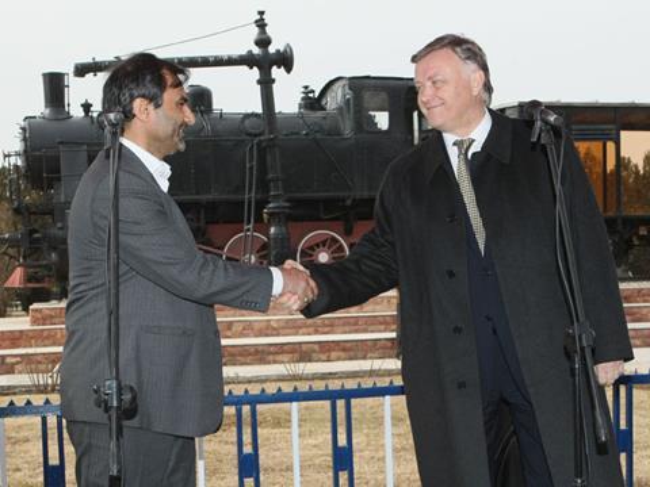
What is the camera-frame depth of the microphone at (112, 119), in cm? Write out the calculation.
Edge pixels: (97, 120), (123, 120)
True size across the line of sight ≈ 7.9 cm
Size in pixels = 123 − 97 = 26 px
Focal length ≈ 970 px
Depth = focal length × true size / size in pixels = 970 × 7.9 / 26 = 294.7 cm
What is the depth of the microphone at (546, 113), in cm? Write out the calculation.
Edge pixels: (525, 105), (564, 125)
True size across the line of sight ≈ 13.8 cm
Size in pixels = √((564 − 525)² + (125 − 105)²) = 44 px
Depth = focal length × true size / size in pixels = 970 × 13.8 / 44 = 304.2 cm
